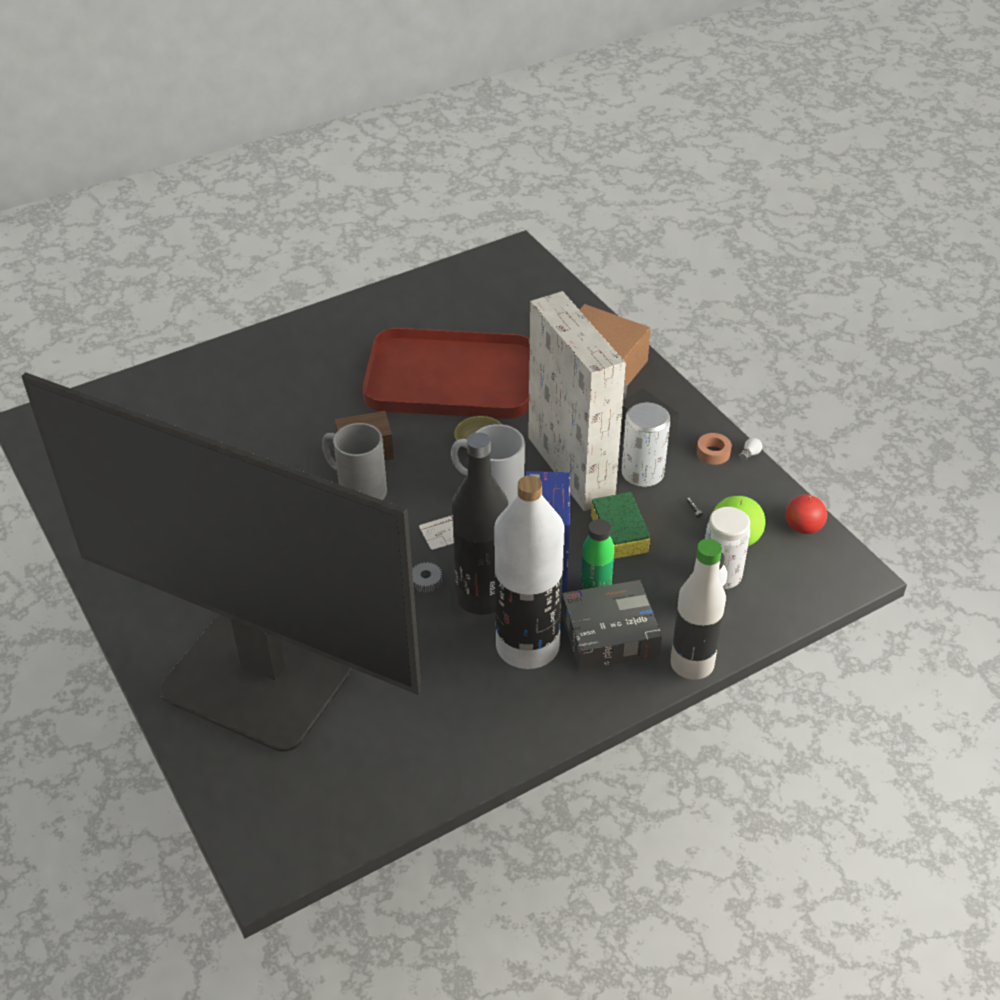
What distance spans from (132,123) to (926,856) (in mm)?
2886

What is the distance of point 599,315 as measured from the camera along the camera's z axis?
2290 mm

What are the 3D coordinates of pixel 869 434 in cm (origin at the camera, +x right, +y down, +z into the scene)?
(86.1, -15.3, 316.6)

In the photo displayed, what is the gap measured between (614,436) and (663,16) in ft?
9.942

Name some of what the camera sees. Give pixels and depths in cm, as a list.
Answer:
- bulb (751,448): 213.4 cm

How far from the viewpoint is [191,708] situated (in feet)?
5.909

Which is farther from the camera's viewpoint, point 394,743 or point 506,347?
point 506,347

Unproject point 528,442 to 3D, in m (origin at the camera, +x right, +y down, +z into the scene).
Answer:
(0.046, -0.092, 2.178)

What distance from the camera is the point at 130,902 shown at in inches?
92.07

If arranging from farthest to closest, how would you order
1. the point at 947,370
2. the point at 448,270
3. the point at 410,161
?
the point at 410,161, the point at 947,370, the point at 448,270

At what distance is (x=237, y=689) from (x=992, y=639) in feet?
5.325

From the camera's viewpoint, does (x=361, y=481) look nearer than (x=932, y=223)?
Yes

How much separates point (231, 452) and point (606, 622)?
23.76 inches

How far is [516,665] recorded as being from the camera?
6.091ft

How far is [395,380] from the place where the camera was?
2.283m

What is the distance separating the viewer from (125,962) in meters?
2.262

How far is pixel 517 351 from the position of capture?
2335 millimetres

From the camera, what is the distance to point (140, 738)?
257.8 cm
